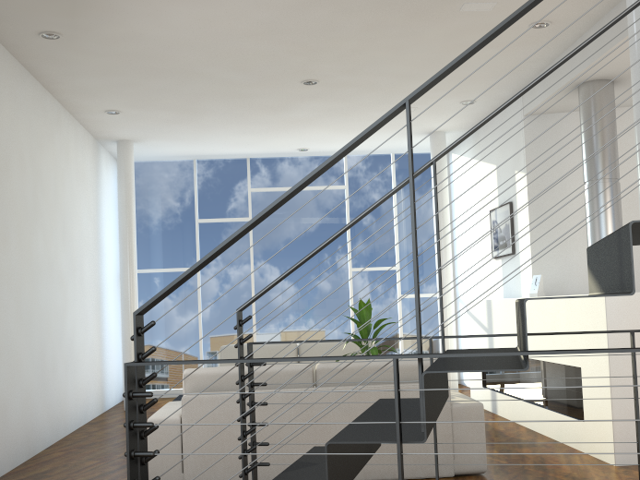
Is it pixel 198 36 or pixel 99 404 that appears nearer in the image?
pixel 198 36

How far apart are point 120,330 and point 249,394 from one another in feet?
17.7

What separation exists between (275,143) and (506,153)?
2.27m

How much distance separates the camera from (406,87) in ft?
19.6

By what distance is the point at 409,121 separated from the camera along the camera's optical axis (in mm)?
2016

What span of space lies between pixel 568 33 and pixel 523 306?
11.2 ft

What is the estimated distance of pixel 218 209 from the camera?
8.40m

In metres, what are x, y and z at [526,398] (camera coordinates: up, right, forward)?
(-1.04, 1.36, 5.36)

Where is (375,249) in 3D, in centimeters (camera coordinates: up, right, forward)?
(-10, 58, 848)

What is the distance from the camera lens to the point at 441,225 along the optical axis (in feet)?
24.5

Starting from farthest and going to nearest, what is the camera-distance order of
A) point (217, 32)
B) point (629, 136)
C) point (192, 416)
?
point (629, 136)
point (217, 32)
point (192, 416)

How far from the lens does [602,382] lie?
4.10m

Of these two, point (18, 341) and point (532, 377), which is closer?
point (18, 341)

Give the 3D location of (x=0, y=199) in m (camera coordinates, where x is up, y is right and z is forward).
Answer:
(0.22, -1.78, 4.53)

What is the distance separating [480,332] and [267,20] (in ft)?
10.1

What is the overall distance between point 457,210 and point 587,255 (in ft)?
18.1

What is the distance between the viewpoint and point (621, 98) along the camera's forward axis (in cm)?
574

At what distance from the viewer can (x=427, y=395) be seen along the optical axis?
6.65ft

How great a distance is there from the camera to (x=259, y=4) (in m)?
4.25

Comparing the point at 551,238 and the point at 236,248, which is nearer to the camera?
the point at 551,238

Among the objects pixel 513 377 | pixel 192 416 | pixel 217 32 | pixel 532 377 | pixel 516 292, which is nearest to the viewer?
pixel 192 416

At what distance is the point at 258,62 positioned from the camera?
5229 millimetres

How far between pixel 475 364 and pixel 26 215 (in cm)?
367
